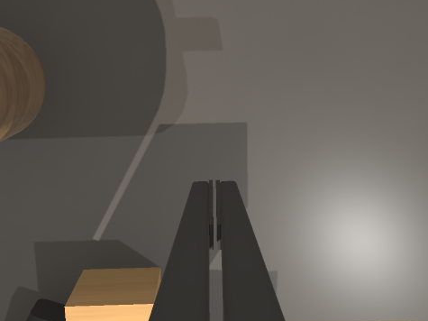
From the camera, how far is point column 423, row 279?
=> Point column 423, row 279 appears at a camera distance of 26.6 centimetres.
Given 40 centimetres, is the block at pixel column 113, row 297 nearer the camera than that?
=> yes
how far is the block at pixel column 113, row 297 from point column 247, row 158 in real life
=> Point column 247, row 158 and the block at pixel column 113, row 297 are 8.5 centimetres apart.
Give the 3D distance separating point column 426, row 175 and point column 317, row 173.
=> The real-world distance between point column 426, row 175 and point column 317, row 173 is approximately 5.1 centimetres.
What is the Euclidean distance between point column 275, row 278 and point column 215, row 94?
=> The vector from point column 275, row 278 to point column 215, row 94 has a length of 9.3 centimetres.
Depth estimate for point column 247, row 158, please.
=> Point column 247, row 158 sits 25.1 centimetres from the camera.
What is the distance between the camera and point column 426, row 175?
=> In camera coordinates, point column 426, row 175 has a depth of 25.4 centimetres.
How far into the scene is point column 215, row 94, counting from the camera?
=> Point column 215, row 94 appears at a camera distance of 24.4 centimetres.
